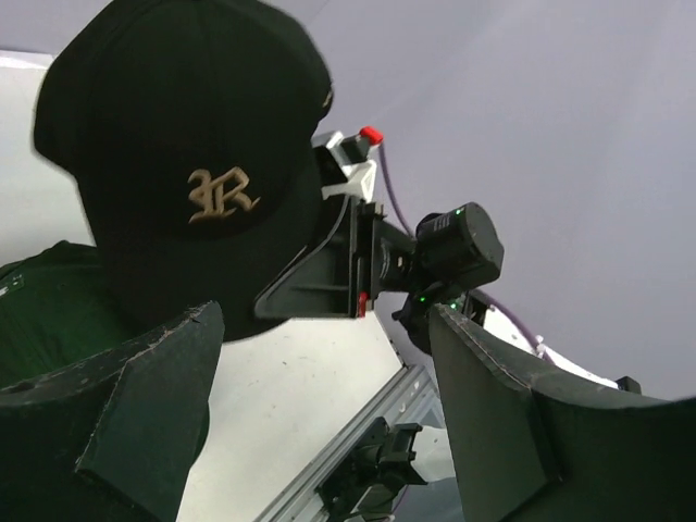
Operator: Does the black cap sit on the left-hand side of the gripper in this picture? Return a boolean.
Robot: True
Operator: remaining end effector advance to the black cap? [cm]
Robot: 12.5
